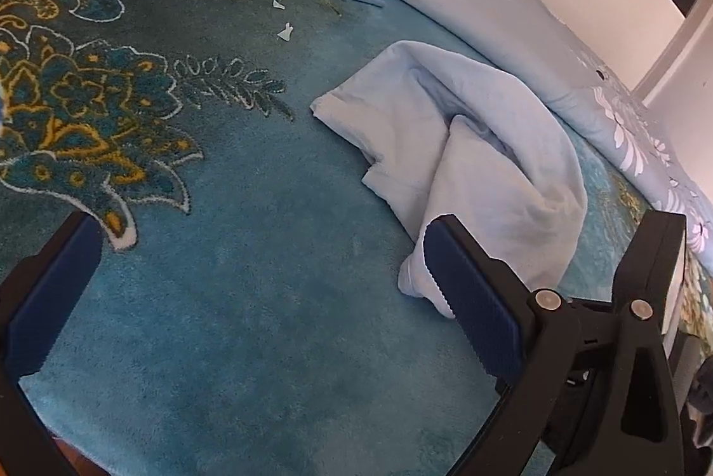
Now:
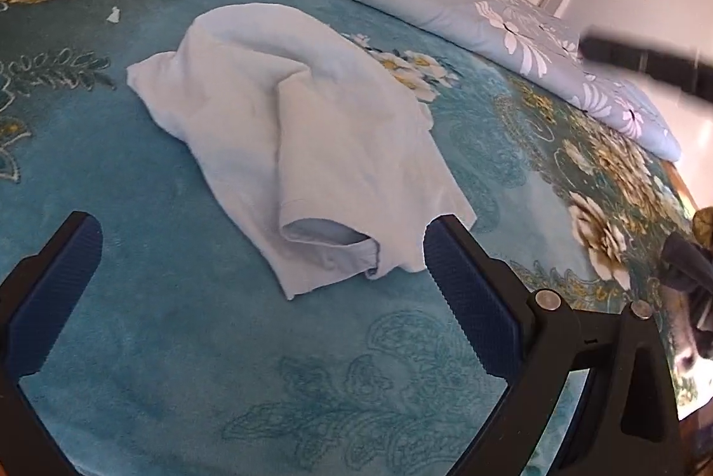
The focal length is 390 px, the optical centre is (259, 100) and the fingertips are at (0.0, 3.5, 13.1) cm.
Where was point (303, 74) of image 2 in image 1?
[477, 134]
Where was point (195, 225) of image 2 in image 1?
[370, 291]
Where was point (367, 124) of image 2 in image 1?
[531, 200]
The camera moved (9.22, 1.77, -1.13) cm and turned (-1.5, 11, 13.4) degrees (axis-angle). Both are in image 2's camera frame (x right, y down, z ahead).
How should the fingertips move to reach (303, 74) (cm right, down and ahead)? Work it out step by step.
Same point in image 1: (477, 134)
Lens distortion: too large to triangulate
Estimated depth ≈ 31.4 cm
Right of the camera = (x − centre x) × depth ÷ focal length = (303 − 259) × 31.4 ÷ 390 = 3.5 cm
Down from the camera = (y − centre y) × depth ÷ focal length = (74 − 100) × 31.4 ÷ 390 = -2.1 cm
From the fingertips = (right, down, depth) − fingertips = (3.5, -2.1, 31.4) − (0.0, 3.5, 13.1) = (3.5, -5.6, 18.3) cm
If I closed now, would that point be between the fingertips? no
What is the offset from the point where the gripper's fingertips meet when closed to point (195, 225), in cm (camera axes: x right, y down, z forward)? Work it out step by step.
Same point in image 1: (370, 291)
Lens distortion: too large to triangulate
Estimated depth ≈ 23.9 cm
Right of the camera ≈ -4.1 cm
Down from the camera ≈ 8.1 cm
From the fingertips = (right, down, depth) − fingertips = (-4.1, 8.1, 23.9) − (0.0, 3.5, 13.1) = (-4.1, 4.6, 10.8) cm
If I closed now, would that point be between the fingertips? no
